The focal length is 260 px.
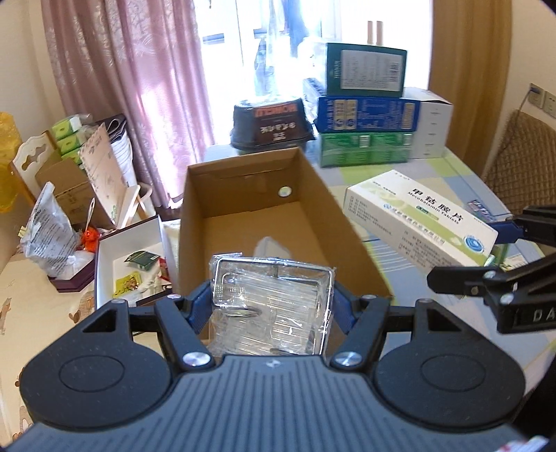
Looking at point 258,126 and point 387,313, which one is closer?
point 387,313

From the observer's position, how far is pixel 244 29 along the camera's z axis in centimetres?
133.0

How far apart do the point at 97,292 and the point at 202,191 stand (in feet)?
1.480

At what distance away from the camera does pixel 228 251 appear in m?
0.452

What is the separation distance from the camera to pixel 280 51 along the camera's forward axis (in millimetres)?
1684

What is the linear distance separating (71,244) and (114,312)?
1012 mm

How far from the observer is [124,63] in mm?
1087

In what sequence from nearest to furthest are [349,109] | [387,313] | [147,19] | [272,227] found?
[387,313] → [272,227] → [349,109] → [147,19]

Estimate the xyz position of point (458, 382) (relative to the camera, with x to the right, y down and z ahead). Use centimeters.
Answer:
(4.4, 3.9, 4.1)

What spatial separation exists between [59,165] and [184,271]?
899 millimetres

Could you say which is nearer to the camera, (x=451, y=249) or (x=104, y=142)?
(x=451, y=249)

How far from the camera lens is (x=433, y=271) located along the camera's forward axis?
0.137 metres

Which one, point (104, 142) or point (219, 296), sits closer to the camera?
point (219, 296)

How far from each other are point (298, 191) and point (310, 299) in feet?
1.326

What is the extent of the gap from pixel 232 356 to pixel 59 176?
3.637 ft

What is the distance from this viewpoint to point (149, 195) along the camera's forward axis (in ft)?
4.894

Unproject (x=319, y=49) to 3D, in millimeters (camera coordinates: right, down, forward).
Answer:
(105, -392, 492)

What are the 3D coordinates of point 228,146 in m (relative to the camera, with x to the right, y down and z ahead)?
(-0.135, -0.225, 0.751)

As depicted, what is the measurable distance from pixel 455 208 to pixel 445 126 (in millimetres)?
600

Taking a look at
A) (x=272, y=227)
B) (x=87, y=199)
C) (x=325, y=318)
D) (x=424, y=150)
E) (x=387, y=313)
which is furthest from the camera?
(x=87, y=199)

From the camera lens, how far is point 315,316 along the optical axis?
0.129m

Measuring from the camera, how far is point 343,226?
323mm

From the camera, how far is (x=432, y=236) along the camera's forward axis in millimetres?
147
